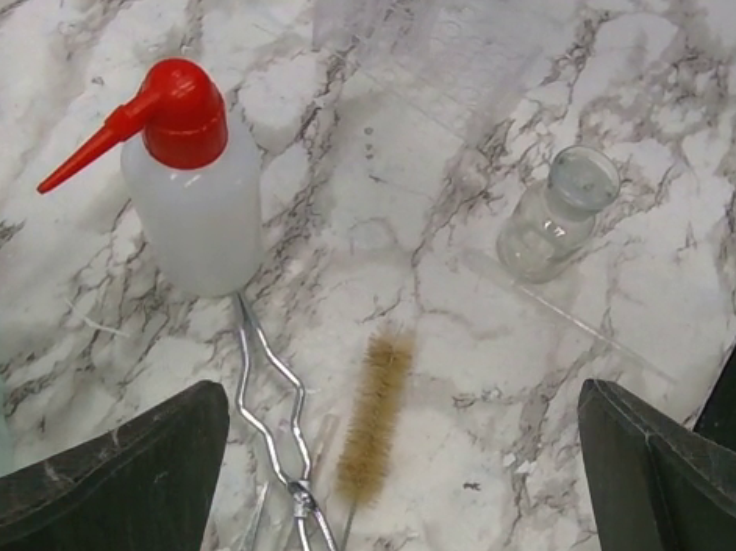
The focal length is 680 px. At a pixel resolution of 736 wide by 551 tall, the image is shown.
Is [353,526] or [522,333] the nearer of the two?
[353,526]

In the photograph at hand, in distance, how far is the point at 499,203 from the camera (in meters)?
0.43

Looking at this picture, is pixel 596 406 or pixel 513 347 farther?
pixel 513 347

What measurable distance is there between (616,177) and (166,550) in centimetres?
29.7

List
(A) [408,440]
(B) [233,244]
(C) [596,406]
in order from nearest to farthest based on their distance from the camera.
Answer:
(C) [596,406] → (B) [233,244] → (A) [408,440]

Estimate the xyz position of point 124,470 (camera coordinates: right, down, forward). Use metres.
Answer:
(-0.035, 0.028, 0.101)

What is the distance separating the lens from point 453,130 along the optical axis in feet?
1.49

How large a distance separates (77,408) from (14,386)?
3.3 centimetres

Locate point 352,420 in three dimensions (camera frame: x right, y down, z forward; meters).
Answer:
(-0.008, 0.079, 0.366)

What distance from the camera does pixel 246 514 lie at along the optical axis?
13.42 inches

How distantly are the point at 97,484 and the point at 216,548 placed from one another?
266 mm

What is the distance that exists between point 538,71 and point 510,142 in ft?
0.23

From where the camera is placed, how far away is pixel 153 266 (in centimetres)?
39.0

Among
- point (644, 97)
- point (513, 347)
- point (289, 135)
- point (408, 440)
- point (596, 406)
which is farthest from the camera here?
point (644, 97)

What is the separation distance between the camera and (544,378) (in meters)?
0.39

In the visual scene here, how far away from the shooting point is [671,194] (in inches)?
17.93

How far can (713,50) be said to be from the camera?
0.52 metres

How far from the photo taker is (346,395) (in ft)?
1.22

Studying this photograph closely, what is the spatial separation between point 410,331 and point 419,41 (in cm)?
21.5

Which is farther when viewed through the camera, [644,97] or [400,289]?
[644,97]

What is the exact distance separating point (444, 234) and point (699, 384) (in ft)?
0.60

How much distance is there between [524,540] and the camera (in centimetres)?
34.9

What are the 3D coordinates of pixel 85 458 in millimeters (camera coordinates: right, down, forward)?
(-41, 27, 101)
